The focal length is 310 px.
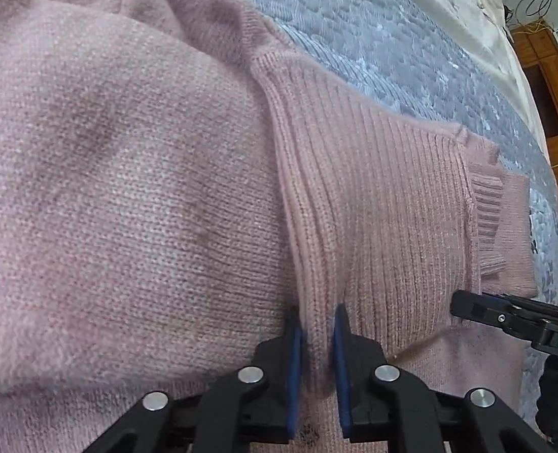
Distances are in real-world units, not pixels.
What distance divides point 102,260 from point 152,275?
0.053 feet

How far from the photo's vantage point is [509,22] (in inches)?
50.74

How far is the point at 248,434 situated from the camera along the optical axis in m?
0.065

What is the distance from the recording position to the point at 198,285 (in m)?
0.095

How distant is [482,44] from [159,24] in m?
0.512

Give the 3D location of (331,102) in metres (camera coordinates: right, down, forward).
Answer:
(0.024, -0.061, 0.142)

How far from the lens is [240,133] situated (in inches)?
4.67

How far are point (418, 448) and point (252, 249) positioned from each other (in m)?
0.082

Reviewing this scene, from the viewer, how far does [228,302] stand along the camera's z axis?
10.0cm

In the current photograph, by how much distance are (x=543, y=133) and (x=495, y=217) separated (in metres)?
0.735

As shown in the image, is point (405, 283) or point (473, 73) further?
point (473, 73)

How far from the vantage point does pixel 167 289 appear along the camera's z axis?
88 millimetres

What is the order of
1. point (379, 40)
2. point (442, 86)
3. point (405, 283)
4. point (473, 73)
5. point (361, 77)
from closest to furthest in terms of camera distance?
point (405, 283) → point (361, 77) → point (379, 40) → point (442, 86) → point (473, 73)

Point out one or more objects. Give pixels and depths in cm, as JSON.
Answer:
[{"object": "bed", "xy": [316, 1], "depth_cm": 19.7}]

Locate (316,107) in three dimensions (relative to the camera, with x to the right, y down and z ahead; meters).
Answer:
(0.016, -0.055, 0.134)

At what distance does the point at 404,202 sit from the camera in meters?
0.157

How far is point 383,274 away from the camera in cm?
13.8

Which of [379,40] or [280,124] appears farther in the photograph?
[379,40]
